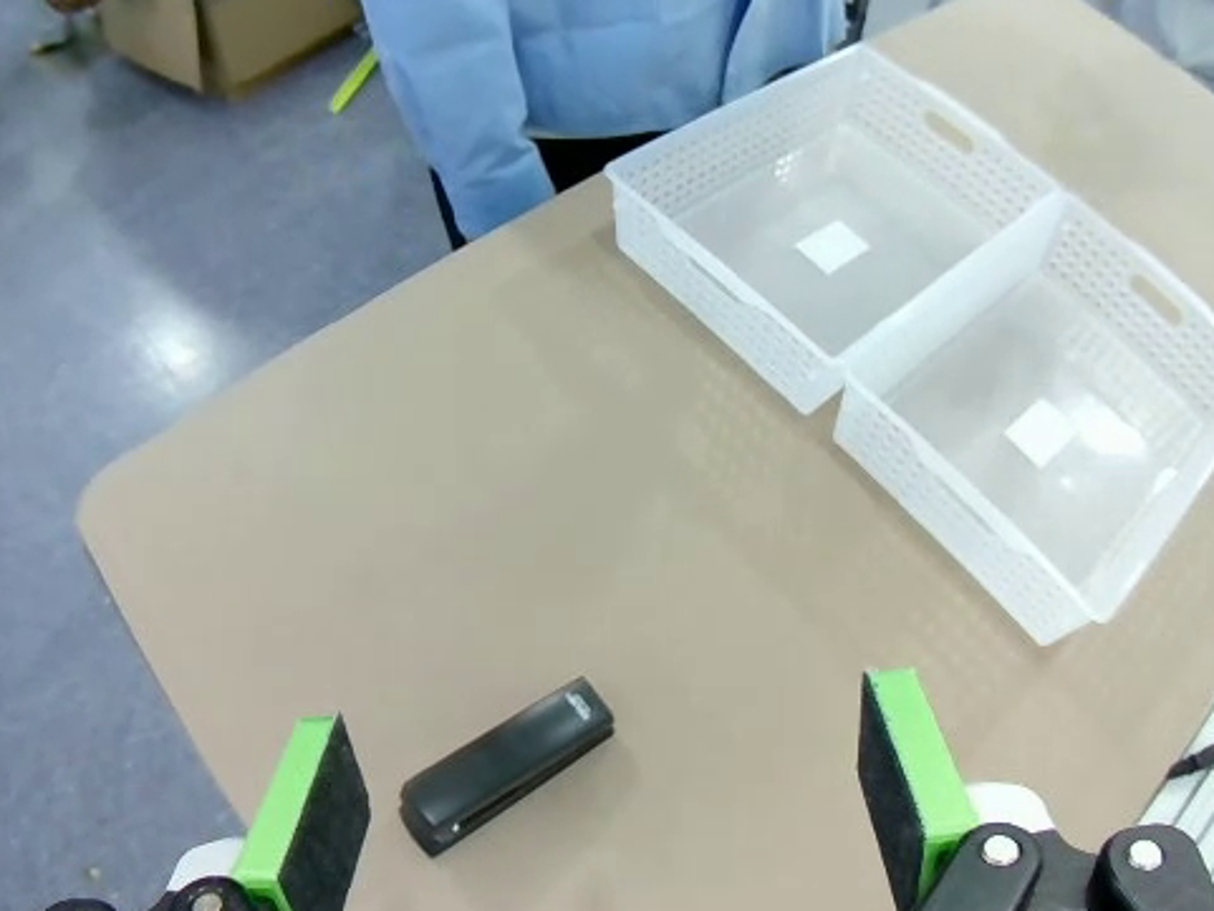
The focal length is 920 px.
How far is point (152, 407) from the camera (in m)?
1.704
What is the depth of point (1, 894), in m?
1.197
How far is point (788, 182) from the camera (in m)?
0.695
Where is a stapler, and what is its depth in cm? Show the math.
Location: (508, 765)
Endpoints: (406, 828), (599, 700)
Apparent size = √((599 − 406)² + (828 − 700)²) = 232 px
Real size ≈ 11.7 cm
Distance = focal length × real size / apparent size = 920 × 11.7 / 232 = 46.4 cm
